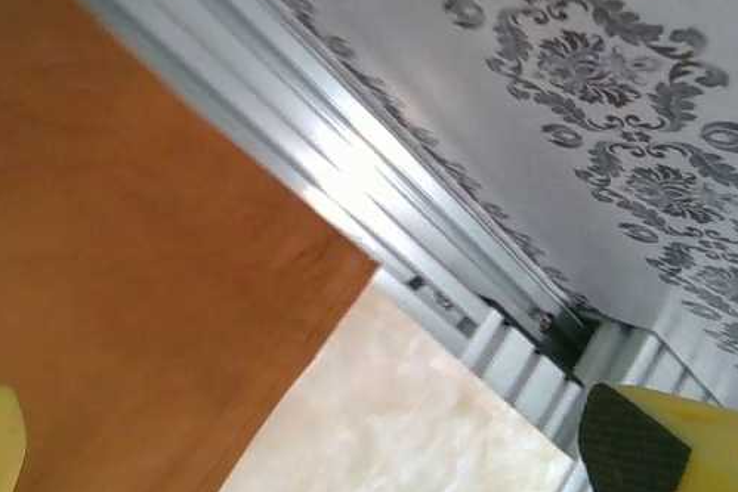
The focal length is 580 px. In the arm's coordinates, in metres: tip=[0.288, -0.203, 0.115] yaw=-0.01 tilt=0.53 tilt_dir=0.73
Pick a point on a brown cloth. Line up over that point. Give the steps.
Brown cloth: pixel (48, 232)
Going straight down, the gripper lands at: (172, 272)
Gap right in the picture ≈ -0.038 m
Gap up in the picture ≈ 0.017 m
Picture right, in the arm's axes = (cos(yaw), sin(yaw)) = (cos(-0.01), sin(-0.01)) = (1.000, -0.010)
Picture up, in the arm's axes = (-sin(yaw), cos(yaw)) = (0.010, 1.000)
Move = gap right · picture right + gap up · picture up = -0.038 · (1.000, -0.010) + 0.017 · (0.010, 1.000) = (-0.038, 0.017) m
New position = tip + move = (0.288, -0.203) + (-0.038, 0.017) = (0.250, -0.186) m
Distance to move = √((-0.038)² + 0.017²) = 0.042 m
Lined up to begin with (within 0.02 m)? 0.042 ≥ 0.02, so no
